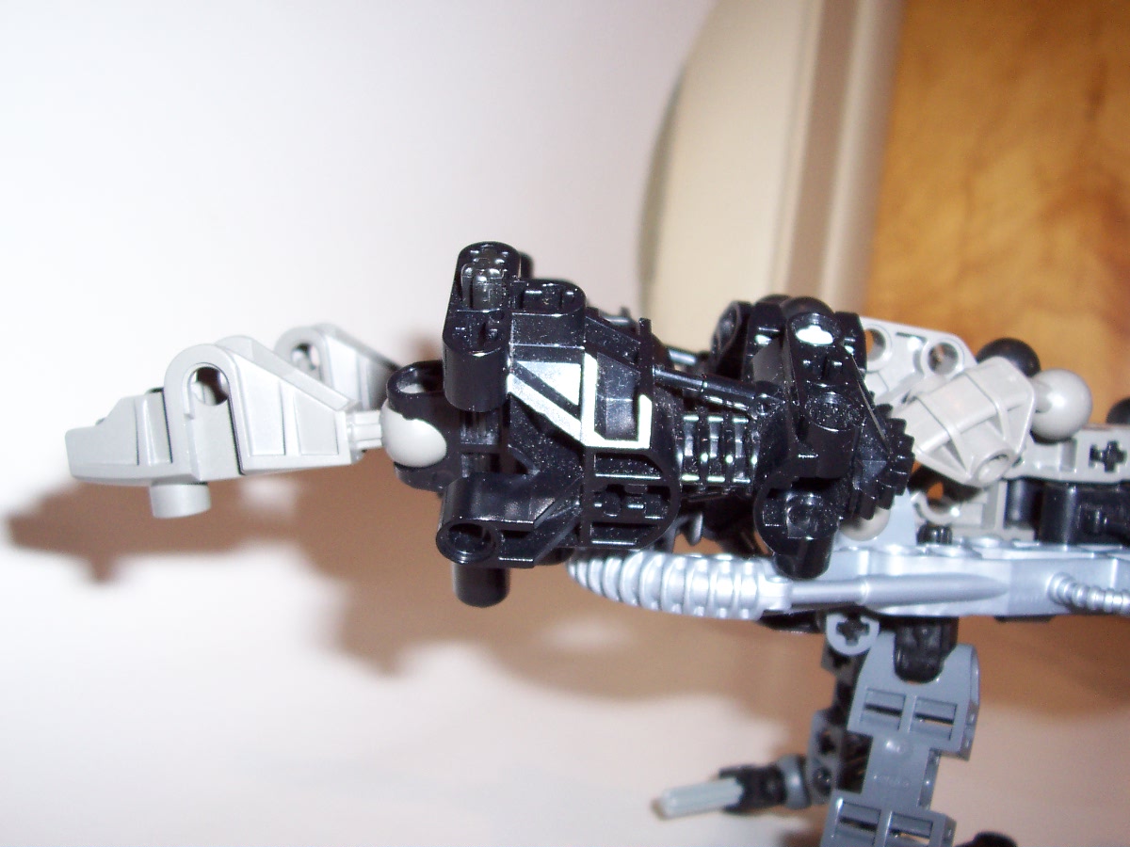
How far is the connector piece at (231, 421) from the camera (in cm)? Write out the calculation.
Edges: (71, 473), (396, 367)
Actual size ~ 4.5 cm
Apparent size = sqrt((396 - 71)**2 + (473 - 367)**2) = 342 px
Focal length ~ 1210 px
Depth = focal length * actual size / apparent size = 1210 * 4.5 / 342 = 15.9 cm
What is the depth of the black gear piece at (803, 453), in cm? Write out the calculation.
Edges: (735, 302), (815, 576)
Actual size ~ 4.1 cm
Apparent size = sqrt((815 - 735)**2 + (576 - 302)**2) = 285 px
Depth = focal length * actual size / apparent size = 1210 * 4.1 / 285 = 17.4 cm
